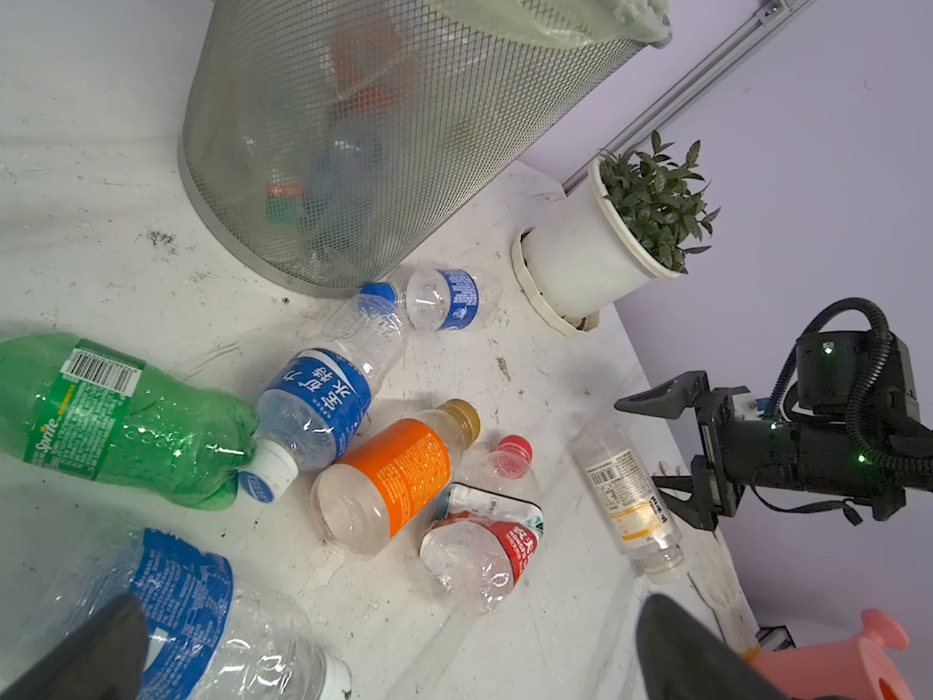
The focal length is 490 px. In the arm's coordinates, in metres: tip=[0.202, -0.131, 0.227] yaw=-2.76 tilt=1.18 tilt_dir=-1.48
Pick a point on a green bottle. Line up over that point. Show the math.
Green bottle: pixel (69, 402)
Where the gripper would land: (164, 681)
Offset right in the image ~ -0.068 m
Offset up in the image ~ 0.098 m
Image right, in the arm's axes = (cos(yaw), sin(yaw)) = (cos(-2.76), sin(-2.76)) = (-0.928, -0.372)
Image up, in the arm's axes = (-sin(yaw), cos(yaw)) = (0.372, -0.928)
Move = offset right * image right + offset up * image up = -0.068 * (-0.928, -0.372) + 0.098 * (0.372, -0.928) = (0.100, -0.066) m
Target = tip + move = (0.202, -0.131) + (0.100, -0.066) = (0.302, -0.197) m
Distance to move = sqrt(0.100**2 + (-0.066)**2) = 0.120 m
Lined up to begin with (within 0.02 m)? 0.120 >= 0.02, so no
